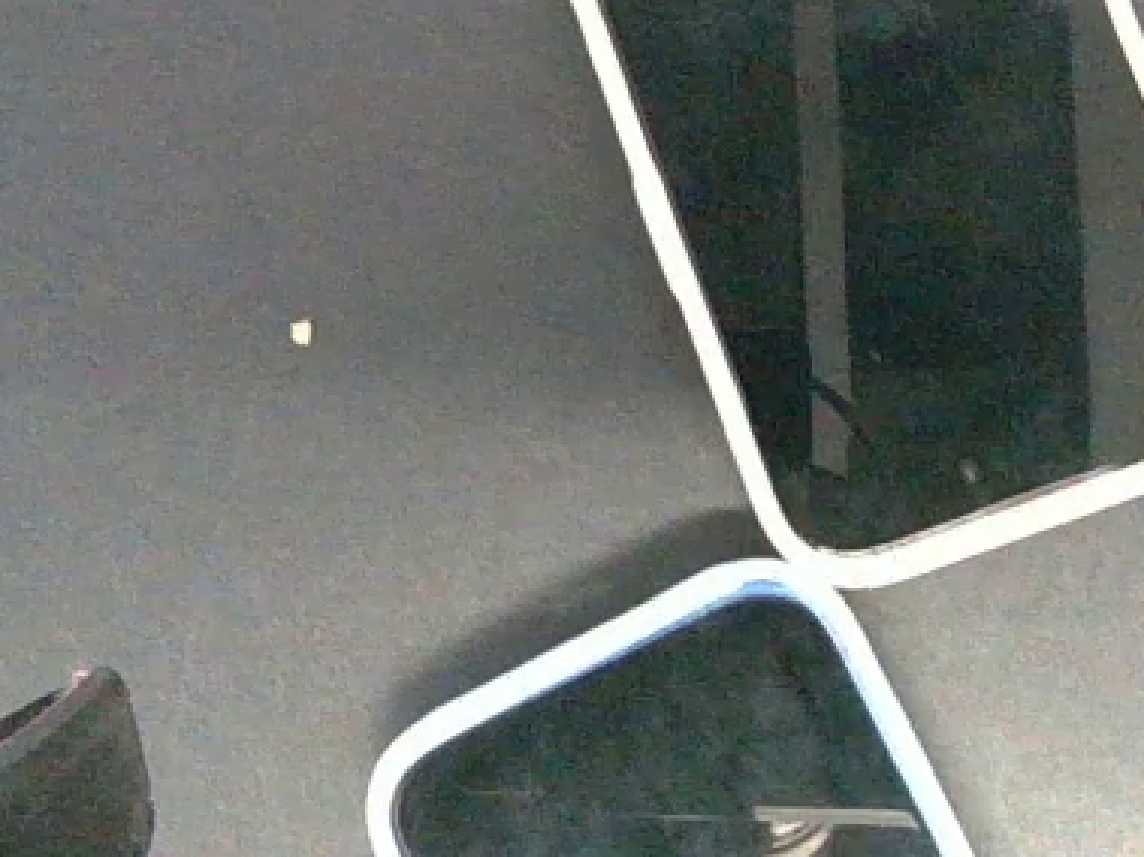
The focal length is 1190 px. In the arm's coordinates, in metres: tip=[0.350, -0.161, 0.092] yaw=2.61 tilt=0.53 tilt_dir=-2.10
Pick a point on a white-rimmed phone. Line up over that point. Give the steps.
White-rimmed phone: pixel (671, 843)
Going straight down, the gripper lands at: (690, 623)
Offset right in the image: about -0.002 m
Offset up in the image: about -0.030 m
Image right, in the arm's axes = (cos(yaw), sin(yaw)) = (cos(2.61), sin(2.61)) = (-0.862, 0.507)
Image up, in the arm's axes = (-sin(yaw), cos(yaw)) = (-0.507, -0.862)
Move = offset right * image right + offset up * image up = -0.002 * (-0.862, 0.507) + (-0.030) * (-0.507, -0.862) = (0.017, 0.025) m
Target = tip + move = (0.350, -0.161) + (0.017, 0.025) = (0.367, -0.136) m
Length of the move = sqrt(0.017^2 + 0.025^2) = 0.030 m
Lined up before the move (within 0.02 m)? 0.030 >= 0.02, so no
